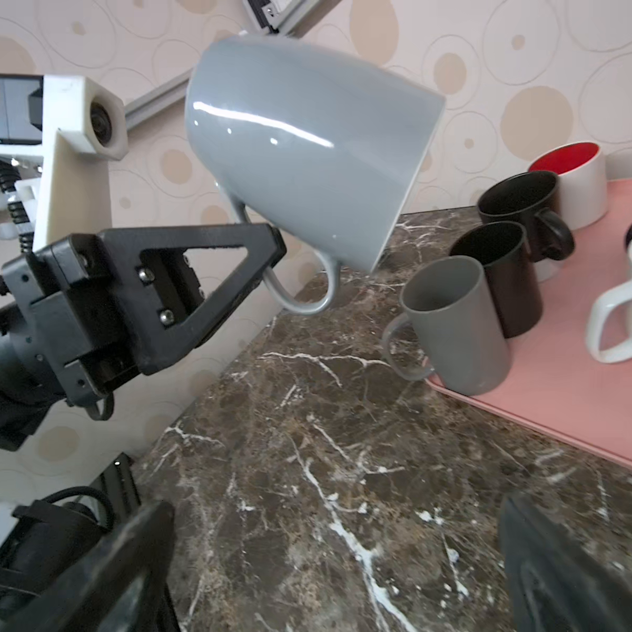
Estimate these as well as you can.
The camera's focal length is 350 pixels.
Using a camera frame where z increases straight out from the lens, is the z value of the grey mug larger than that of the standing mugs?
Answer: no
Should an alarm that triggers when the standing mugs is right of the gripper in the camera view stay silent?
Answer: no
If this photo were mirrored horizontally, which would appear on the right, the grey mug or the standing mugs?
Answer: the grey mug
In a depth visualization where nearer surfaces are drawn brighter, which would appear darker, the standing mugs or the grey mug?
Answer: the standing mugs
